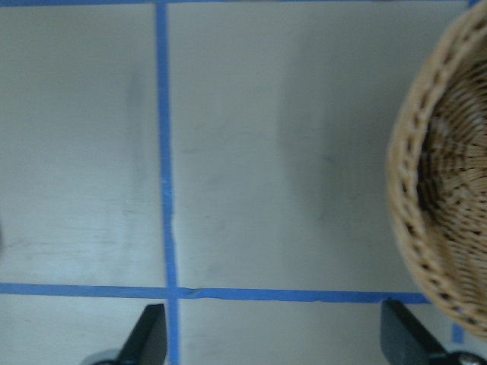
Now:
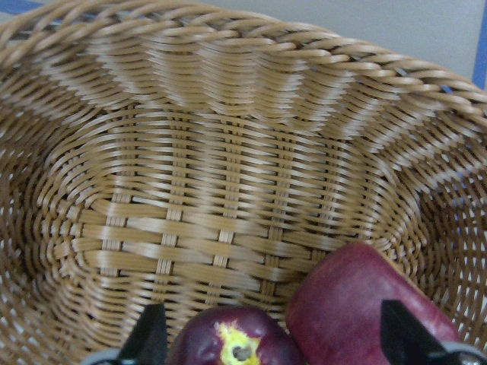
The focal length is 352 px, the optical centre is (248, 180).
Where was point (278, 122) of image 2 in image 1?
out of view
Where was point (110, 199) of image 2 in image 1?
[486, 136]
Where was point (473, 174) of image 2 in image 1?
out of view
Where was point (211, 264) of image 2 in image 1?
out of view
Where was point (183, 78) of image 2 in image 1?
out of view
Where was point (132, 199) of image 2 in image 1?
out of view
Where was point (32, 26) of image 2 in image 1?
out of view
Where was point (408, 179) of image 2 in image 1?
out of view
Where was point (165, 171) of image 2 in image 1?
out of view
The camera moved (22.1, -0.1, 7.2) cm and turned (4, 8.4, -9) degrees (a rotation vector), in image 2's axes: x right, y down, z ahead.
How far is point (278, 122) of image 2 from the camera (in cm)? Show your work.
In image 1: out of view, so can't triangulate
Estimated depth ~ 22.1 cm
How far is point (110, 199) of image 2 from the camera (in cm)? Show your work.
In image 1: (486, 136)
Lens distortion: small
Corrected for the turn = (486, 136) rotated by (-4, -8.4, 9) degrees = (418, 194)
Parallax in x = 418 - 110 = 308 px
Pixels from centre = 418 - 248 = 170 px
Depth = (focal length * move right - pixels from centre * move ahead) / parallax = (352 * 22.1 - 170 * 7.2) / 308 = (7779.2 - 1224) / 308 = 6555.2 / 308 = 21.3 cm
